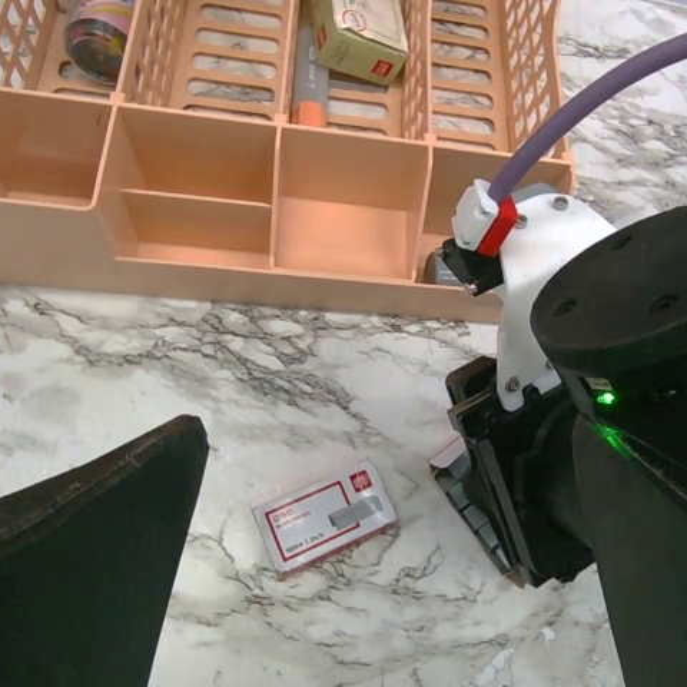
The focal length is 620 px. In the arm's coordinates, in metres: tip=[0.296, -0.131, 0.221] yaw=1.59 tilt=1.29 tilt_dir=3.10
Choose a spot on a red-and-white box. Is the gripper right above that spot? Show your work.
Red-and-white box: at (334, 514)
Where the gripper would land: (323, 533)
Offset right in the picture: about 0.005 m
Offset up in the picture: about 0.009 m
Picture right, in the arm's axes = (cos(yaw), sin(yaw)) = (cos(1.59), sin(1.59)) = (-0.019, 1.000)
Picture up, in the arm's axes = (-sin(yaw), cos(yaw)) = (-1.000, -0.019)
Move = offset right * picture right + offset up * picture up = 0.005 * (-0.019, 1.000) + 0.009 * (-1.000, -0.019) = (-0.009, 0.005) m
New position = tip + move = (0.296, -0.131) + (-0.009, 0.005) = (0.287, -0.126) m
Length of the move = sqrt((-0.009)^2 + 0.005^2) = 0.010 m
Lined up (within 0.02 m)? 0.010 < 0.02, so yes
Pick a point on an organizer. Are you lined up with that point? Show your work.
Organizer: at (22, 150)
Where the gripper would land: (323, 533)
Offset right in the picture: about -0.178 m
Offset up in the picture: about 0.193 m
Picture right, in the arm's axes = (cos(yaw), sin(yaw)) = (cos(1.59), sin(1.59)) = (-0.019, 1.000)
Picture up, in the arm's axes = (-sin(yaw), cos(yaw)) = (-1.000, -0.019)
Move = offset right * picture right + offset up * picture up = -0.178 * (-0.019, 1.000) + 0.193 * (-1.000, -0.019) = (-0.190, -0.182) m
New position = tip + move = (0.296, -0.131) + (-0.190, -0.182) = (0.106, -0.313) m
Length of the move = sqrt((-0.190)^2 + (-0.182)^2) = 0.263 m
Lined up (within 0.02 m)? 0.263 >= 0.02, so no
